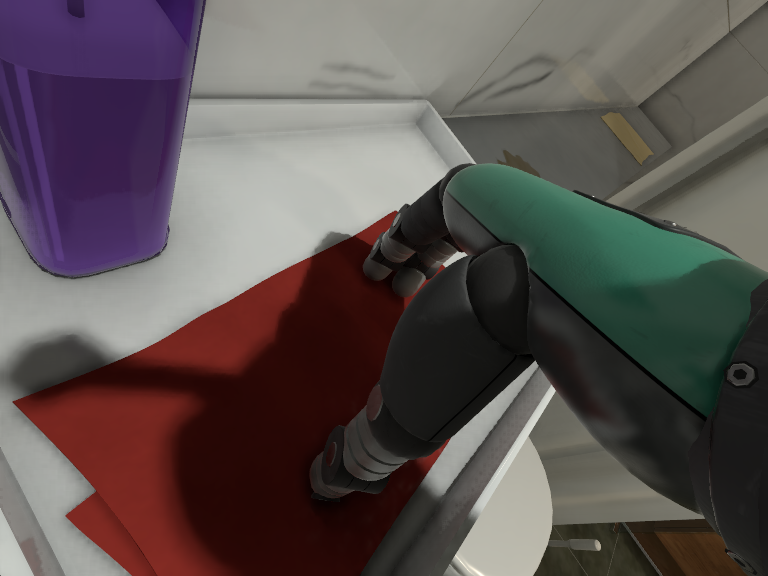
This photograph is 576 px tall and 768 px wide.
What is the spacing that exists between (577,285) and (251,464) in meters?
0.157

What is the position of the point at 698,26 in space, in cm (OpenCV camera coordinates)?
(73.6, -61.2, 86.9)

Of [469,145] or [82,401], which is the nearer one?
[82,401]

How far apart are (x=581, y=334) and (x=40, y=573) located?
0.167 m

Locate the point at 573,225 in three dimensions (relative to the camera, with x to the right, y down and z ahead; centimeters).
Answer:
(4.4, -1.5, 8.6)

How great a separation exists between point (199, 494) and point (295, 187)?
0.644 ft

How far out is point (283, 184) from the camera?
264 millimetres

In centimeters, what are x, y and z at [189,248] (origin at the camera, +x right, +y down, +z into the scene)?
(-10.7, -2.2, 20.5)

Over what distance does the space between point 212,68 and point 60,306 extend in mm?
154

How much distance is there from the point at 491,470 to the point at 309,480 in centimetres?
10.7

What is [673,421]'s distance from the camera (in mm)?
61

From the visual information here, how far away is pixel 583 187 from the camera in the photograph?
24.49 inches

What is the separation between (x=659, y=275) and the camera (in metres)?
0.068

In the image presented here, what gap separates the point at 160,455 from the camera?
151mm

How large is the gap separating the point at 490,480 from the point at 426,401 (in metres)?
0.134

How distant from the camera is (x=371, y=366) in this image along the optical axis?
0.740ft

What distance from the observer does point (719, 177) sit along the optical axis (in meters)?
0.658

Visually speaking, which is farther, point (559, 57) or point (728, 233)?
point (728, 233)

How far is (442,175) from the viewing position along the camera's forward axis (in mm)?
388

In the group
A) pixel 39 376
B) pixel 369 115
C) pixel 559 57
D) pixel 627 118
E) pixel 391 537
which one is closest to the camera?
pixel 39 376

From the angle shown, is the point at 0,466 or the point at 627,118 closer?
the point at 0,466

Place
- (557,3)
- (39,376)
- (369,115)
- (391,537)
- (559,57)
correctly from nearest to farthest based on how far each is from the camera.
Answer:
(39,376) < (391,537) < (369,115) < (557,3) < (559,57)

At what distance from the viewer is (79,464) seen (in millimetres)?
139
